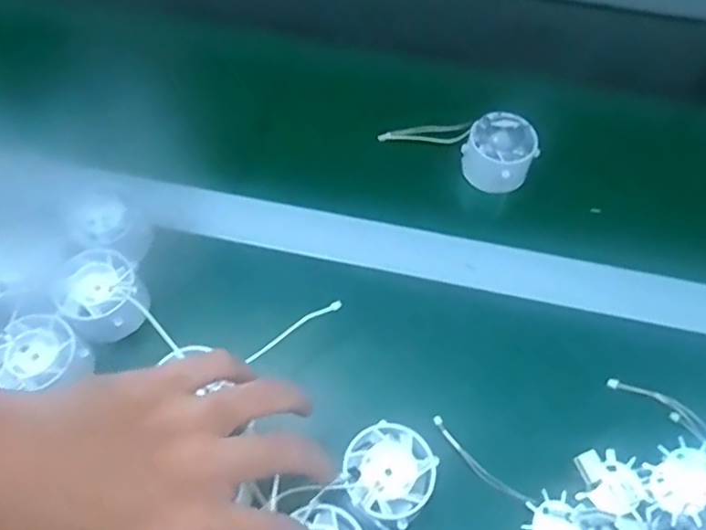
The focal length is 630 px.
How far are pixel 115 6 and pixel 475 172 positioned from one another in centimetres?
48.4

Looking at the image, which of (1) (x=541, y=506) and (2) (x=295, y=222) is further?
(2) (x=295, y=222)

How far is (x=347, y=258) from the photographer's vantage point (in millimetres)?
438

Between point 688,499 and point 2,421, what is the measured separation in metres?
0.343

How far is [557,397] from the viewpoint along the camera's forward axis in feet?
1.278

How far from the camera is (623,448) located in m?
0.368

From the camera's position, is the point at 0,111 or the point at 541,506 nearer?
the point at 541,506

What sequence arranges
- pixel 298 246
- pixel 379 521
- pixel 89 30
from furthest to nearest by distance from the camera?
pixel 89 30 > pixel 298 246 > pixel 379 521

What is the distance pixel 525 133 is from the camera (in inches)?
18.15

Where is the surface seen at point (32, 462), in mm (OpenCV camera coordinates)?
(-122, 75, 239)

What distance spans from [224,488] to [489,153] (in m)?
0.299

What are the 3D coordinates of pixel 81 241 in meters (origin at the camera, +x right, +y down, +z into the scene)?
(-0.176, -0.015, 0.407)

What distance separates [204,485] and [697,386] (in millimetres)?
305

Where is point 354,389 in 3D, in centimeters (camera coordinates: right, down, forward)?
(0.1, 8.0, 40.4)

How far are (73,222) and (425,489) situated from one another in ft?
0.918

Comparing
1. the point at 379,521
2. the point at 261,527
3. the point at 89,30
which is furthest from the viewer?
the point at 89,30

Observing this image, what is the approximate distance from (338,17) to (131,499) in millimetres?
569

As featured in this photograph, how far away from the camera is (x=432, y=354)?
413 mm

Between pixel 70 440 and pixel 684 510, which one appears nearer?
pixel 70 440

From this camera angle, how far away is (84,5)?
71.6 cm

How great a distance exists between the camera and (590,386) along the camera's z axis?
38.9 cm

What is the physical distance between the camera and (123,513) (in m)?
0.252

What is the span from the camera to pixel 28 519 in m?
0.241
